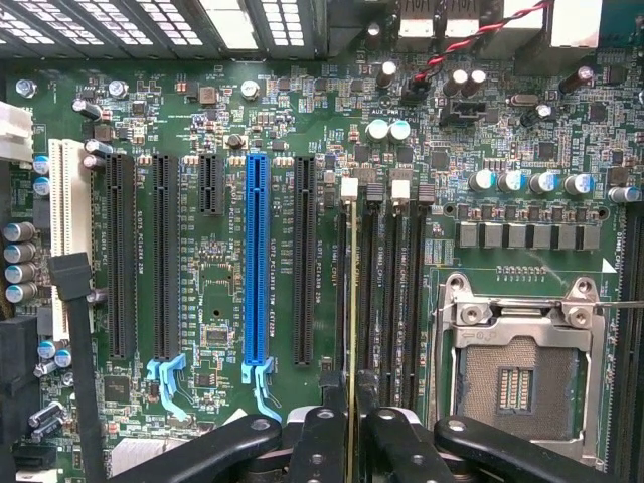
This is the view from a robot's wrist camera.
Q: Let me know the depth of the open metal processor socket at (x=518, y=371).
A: 17.5 cm
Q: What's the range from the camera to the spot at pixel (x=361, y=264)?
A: 17.4 cm
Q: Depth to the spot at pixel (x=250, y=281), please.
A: 16.9 cm
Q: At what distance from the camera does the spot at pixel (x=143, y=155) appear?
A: 17.6 cm
